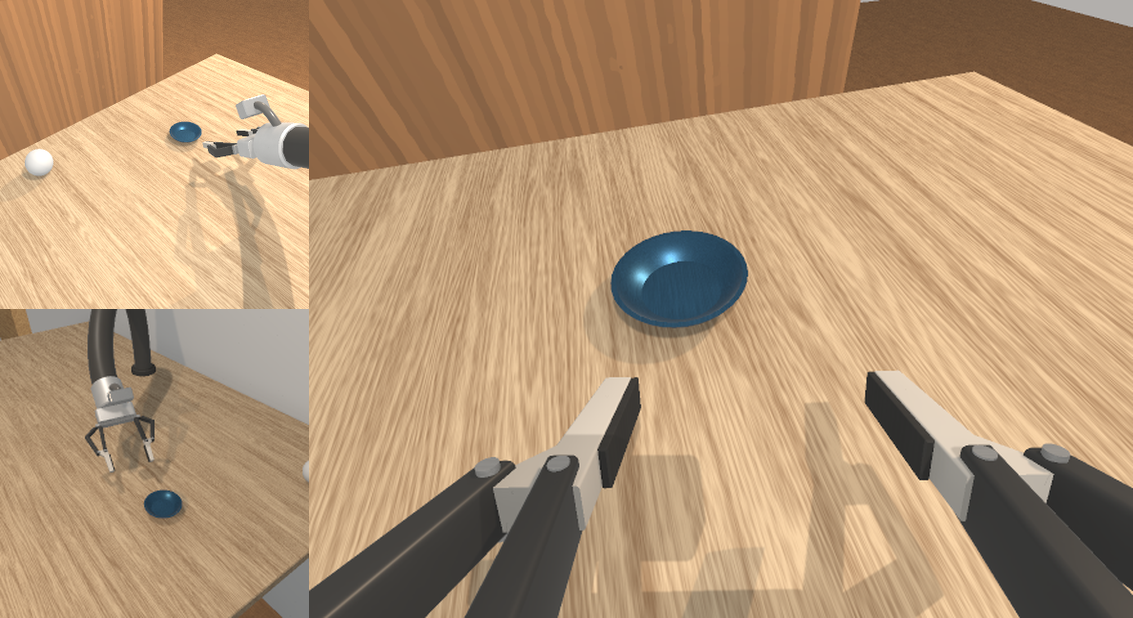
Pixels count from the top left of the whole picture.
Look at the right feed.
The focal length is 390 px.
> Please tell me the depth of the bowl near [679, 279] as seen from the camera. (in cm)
about 23.0 cm
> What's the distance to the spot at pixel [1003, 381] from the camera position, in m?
about 0.183 m
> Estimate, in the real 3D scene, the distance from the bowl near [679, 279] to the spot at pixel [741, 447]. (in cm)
about 10.6 cm
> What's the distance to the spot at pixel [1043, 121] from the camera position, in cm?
about 35.2 cm
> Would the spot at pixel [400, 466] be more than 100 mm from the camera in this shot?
yep
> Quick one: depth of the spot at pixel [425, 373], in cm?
about 19.7 cm
